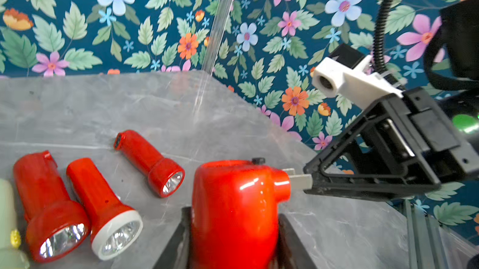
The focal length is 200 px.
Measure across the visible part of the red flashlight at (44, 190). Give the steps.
Actual size ~ 12.1 cm
Opposite edges: (33, 153), (65, 254)
Apparent size = sqrt((65 - 33)**2 + (254 - 153)**2) = 106 px
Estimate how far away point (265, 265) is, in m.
0.067
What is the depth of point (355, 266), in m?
0.318
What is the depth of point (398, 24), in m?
0.469
